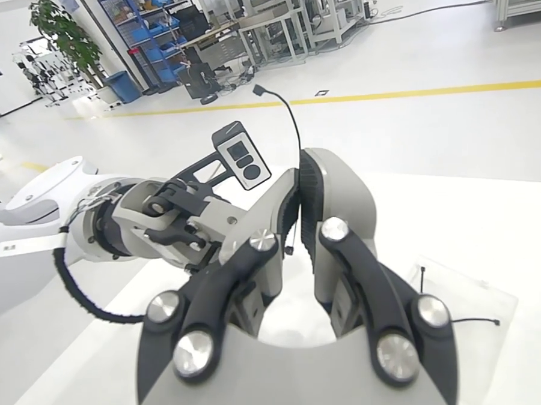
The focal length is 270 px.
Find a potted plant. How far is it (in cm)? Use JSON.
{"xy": [62, 33], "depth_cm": 419.5}
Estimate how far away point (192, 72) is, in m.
3.651
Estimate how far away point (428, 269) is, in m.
0.339
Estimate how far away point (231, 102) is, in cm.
330.3
